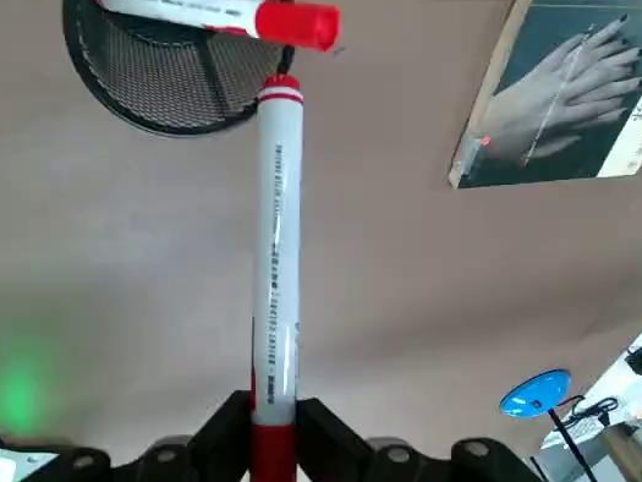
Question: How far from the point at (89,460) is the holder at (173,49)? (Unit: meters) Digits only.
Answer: 0.236

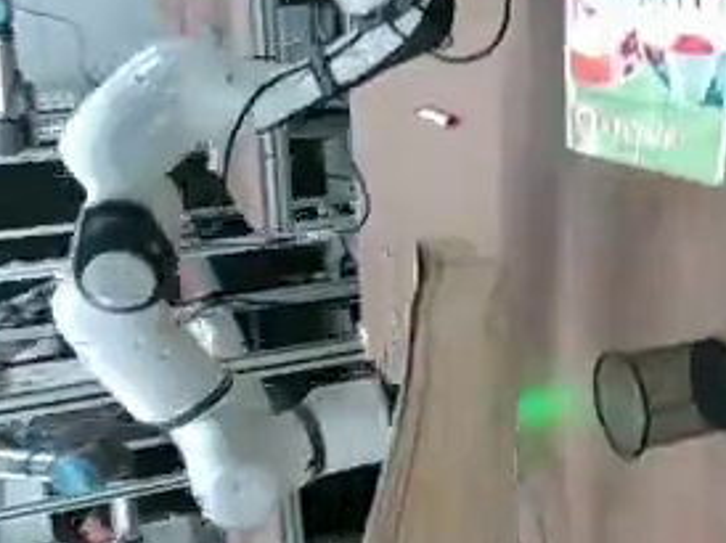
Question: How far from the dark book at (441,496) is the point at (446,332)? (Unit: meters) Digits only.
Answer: 0.063

